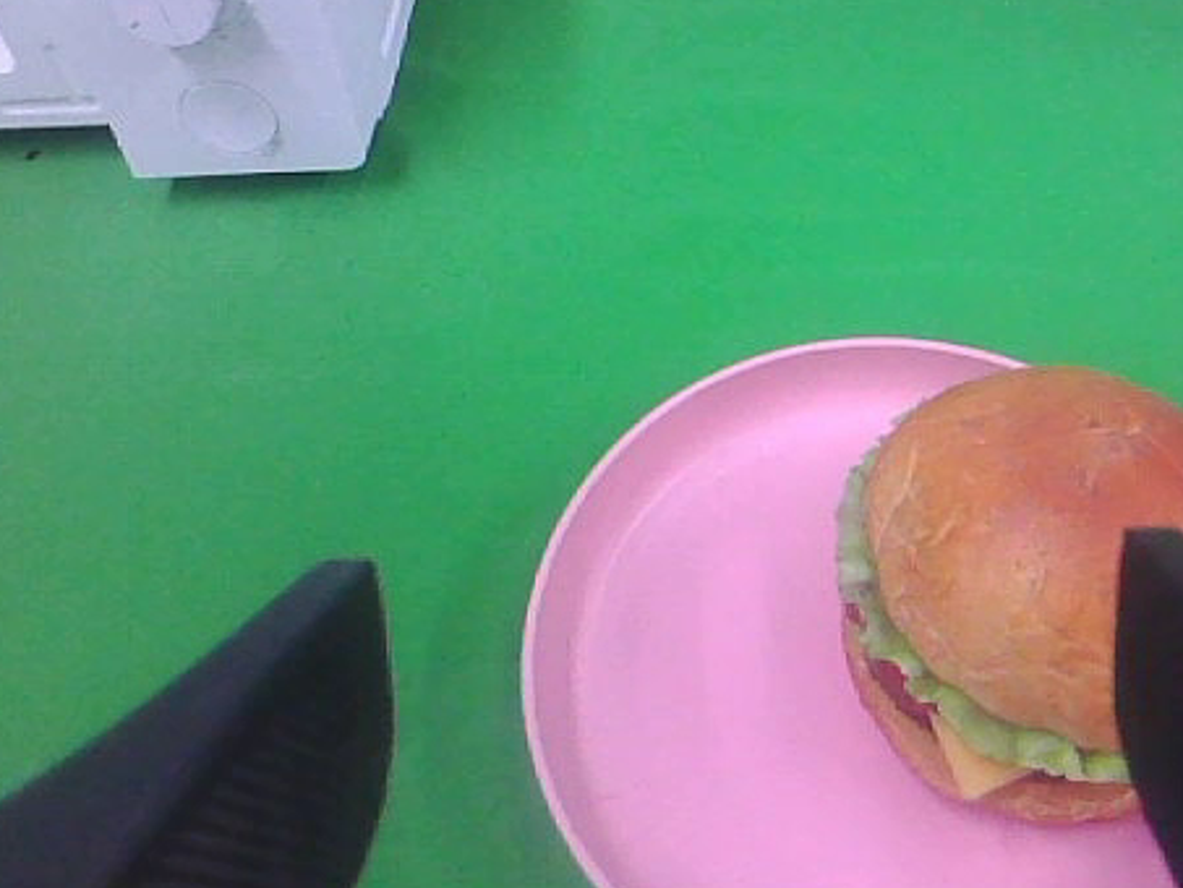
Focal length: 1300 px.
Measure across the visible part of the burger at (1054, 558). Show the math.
Real size ≈ 12.1 cm
Endpoints: (904, 761), (1170, 402)
Size in the image = √((1170 − 904)² + (761 − 402)²) = 447 px
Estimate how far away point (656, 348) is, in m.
0.477
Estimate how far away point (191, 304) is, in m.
0.496
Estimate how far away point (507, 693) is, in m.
0.390
